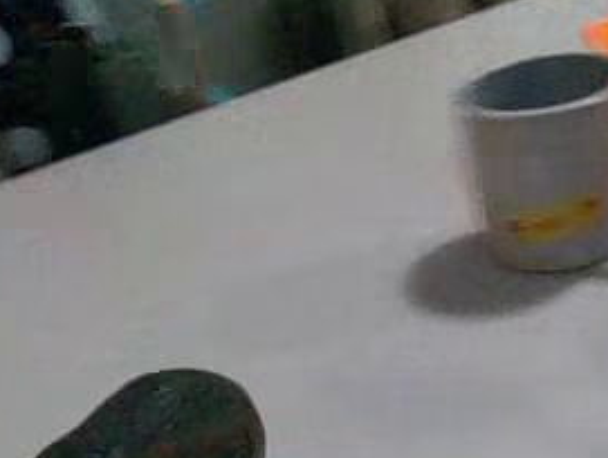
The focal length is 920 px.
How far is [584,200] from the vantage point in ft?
1.24

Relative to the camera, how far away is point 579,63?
413mm

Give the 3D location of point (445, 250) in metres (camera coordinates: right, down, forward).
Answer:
(0.068, 0.010, 0.440)

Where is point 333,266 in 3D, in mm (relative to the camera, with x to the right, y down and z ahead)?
(15, 19, 456)

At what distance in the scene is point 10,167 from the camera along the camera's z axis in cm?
100.6

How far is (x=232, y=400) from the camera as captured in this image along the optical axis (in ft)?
0.31

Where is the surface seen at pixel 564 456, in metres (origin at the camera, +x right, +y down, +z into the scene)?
(0.085, 0.075, 0.288)

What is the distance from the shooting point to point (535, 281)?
1.288 ft

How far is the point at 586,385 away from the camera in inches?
12.58

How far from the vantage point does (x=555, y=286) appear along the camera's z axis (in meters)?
0.39

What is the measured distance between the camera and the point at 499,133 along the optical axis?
37.3 cm

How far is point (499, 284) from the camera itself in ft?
1.31
